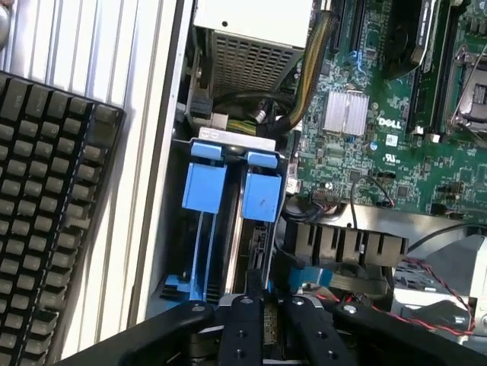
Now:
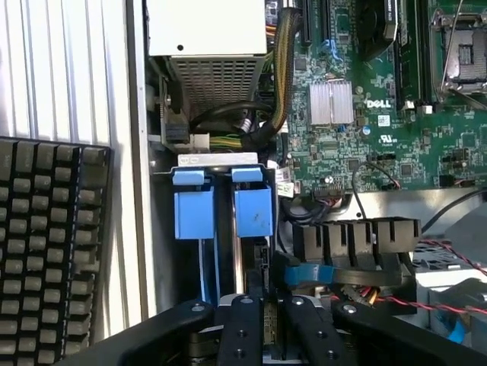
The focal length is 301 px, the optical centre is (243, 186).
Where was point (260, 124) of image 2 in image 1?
[276, 118]
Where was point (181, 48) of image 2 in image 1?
[225, 24]
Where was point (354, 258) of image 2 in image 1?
[341, 262]
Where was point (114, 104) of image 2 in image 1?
[135, 69]
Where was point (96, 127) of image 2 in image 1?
[112, 87]
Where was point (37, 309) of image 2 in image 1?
[20, 253]
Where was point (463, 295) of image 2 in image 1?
[435, 315]
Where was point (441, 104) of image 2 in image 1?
[448, 136]
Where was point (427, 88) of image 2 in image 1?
[438, 117]
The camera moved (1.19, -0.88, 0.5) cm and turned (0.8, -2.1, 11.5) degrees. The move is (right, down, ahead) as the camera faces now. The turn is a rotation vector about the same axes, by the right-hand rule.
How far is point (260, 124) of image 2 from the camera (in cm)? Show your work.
In image 1: (276, 118)
Lens distortion: small
Corrected for the turn = (276, 118) rotated by (-0.8, 2.1, -11.5) degrees = (273, 116)
Disparity in x = 273 - 260 = 13 px
Pixels from centre = 273 - 243 = 30 px
Depth = (focal length * move right - pixels from centre * move ahead) / disparity = (301 * 1.19 - 30 * 0.5) / 13 = (358.19 - 15) / 13 = 343.19 / 13 = 26.4 cm
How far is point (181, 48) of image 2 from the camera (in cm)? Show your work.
In image 1: (225, 24)
Lens distortion: small
Corrected for the turn = (225, 24) rotated by (-0.8, 2.1, -11.5) degrees = (205, 36)
Disparity in x = 205 - 181 = 24 px
Pixels from centre = 205 - 243 = -38 px
Depth = (focal length * move right - pixels from centre * move ahead) / disparity = (301 * 1.19 - (-38) * 0.5) / 24 = (358.19 - (-19)) / 24 = 377.19 / 24 = 15.7 cm
